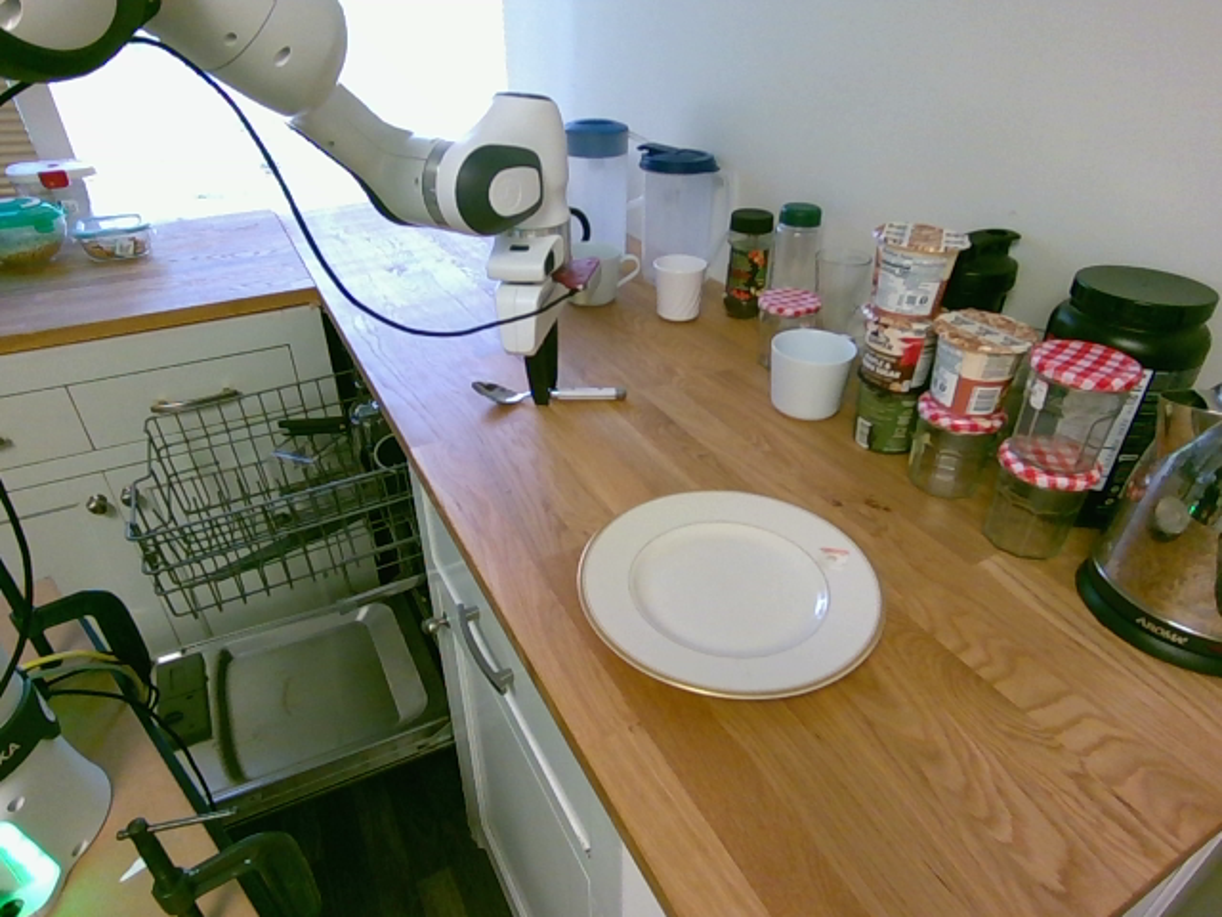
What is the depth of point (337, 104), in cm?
67.5
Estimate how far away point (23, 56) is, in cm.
37.9
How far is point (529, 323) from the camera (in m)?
0.79
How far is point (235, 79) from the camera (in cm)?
53.0
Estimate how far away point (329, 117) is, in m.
0.67
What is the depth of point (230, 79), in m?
0.53
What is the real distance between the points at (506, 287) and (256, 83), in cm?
30.9
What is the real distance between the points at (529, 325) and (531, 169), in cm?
15.7
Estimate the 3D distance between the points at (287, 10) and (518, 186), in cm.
26.0
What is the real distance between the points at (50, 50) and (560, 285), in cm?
56.8
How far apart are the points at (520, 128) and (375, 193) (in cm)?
16.6
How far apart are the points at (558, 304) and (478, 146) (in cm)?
23.5
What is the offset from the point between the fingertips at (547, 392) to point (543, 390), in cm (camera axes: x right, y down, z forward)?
-0.1, 0.1, -4.0
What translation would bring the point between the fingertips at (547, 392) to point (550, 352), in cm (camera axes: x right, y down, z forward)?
0.5, -5.1, -0.4
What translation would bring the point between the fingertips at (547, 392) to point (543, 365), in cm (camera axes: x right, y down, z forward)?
0.1, -2.6, -6.5
